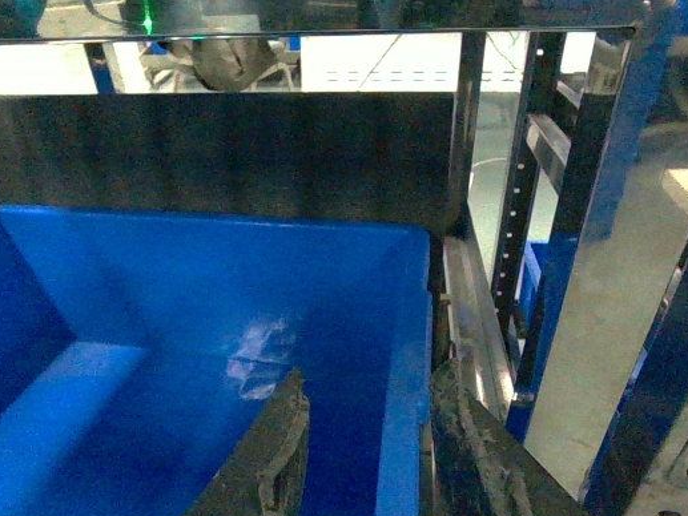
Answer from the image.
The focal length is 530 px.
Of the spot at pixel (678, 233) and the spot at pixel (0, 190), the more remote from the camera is the spot at pixel (0, 190).
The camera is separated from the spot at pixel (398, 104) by 46 centimeters.
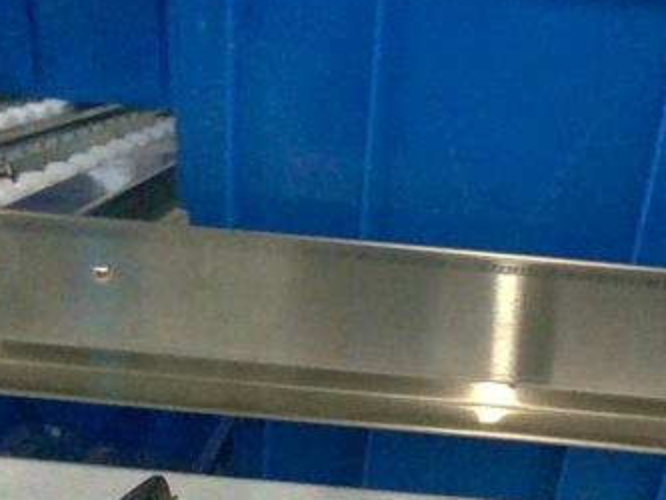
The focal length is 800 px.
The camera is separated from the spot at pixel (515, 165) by 38 centimeters.
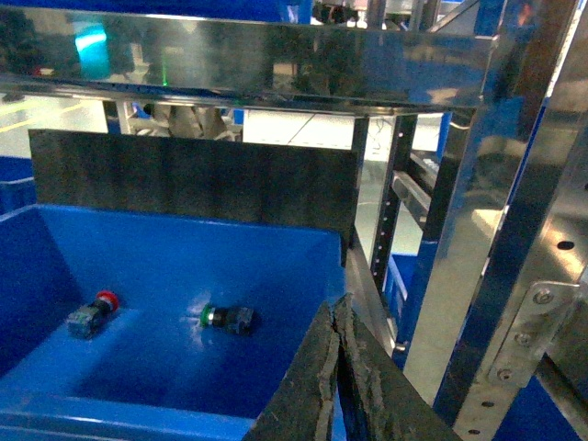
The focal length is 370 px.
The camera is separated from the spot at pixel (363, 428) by 7 centimeters.
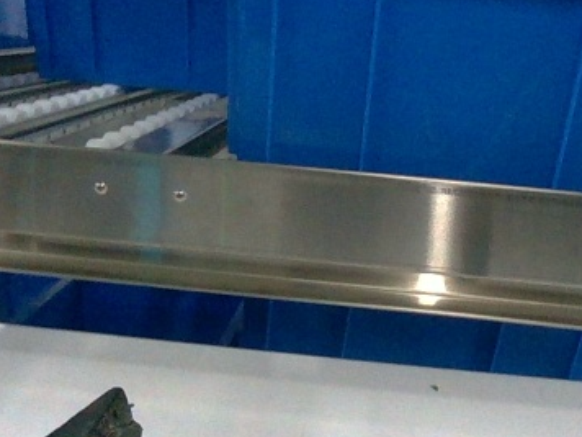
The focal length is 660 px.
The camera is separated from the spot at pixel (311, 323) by 82 centimeters.
